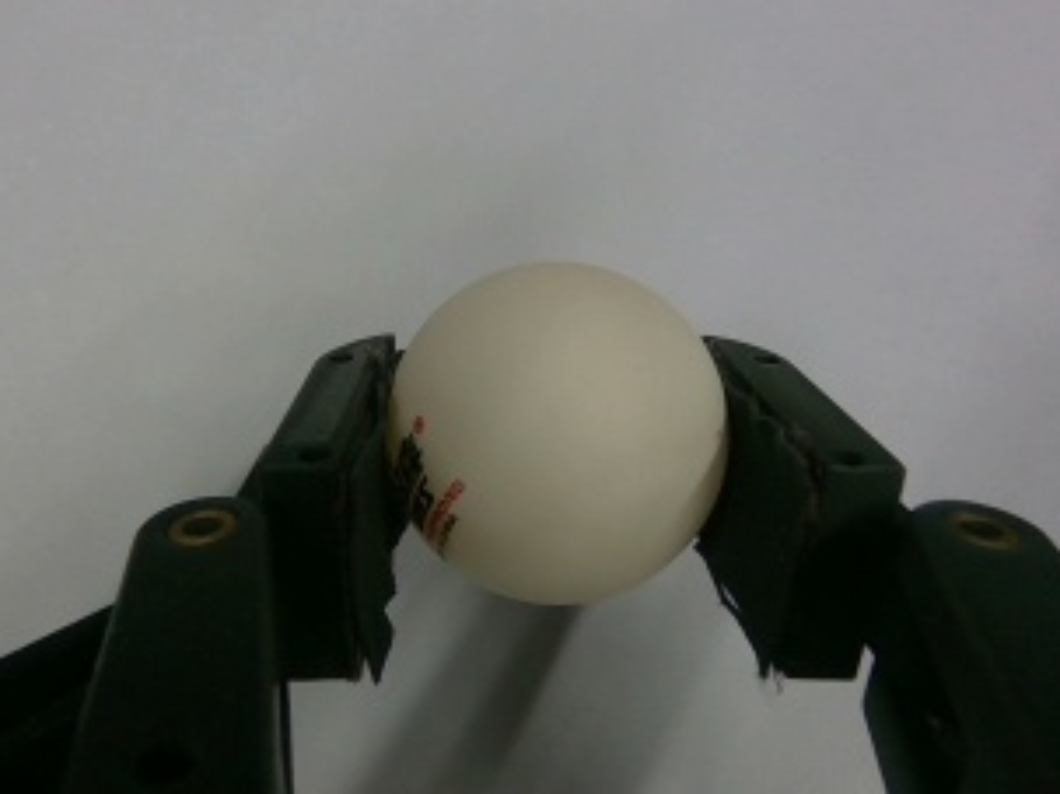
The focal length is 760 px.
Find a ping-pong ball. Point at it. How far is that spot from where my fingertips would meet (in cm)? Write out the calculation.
Where the fingertips would meet: at (540, 425), depth: about 11.4 cm
Ping-pong ball: at (561, 407), depth: about 6.6 cm
Forward = object depth - fingertip depth = 6.6 - 11.4 = -4.8 cm
Right of the fingertips: about -0.2 cm
Down from the fingertips: about -0.5 cm
Total distance = sqrt(forward^2 + right^2 + down^2) = sqrt((-4.8)^2 + (-0.2)^2 + (-0.5)^2) = 4.8 cm
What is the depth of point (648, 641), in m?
0.12
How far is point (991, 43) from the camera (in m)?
0.19
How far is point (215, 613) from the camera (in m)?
0.06
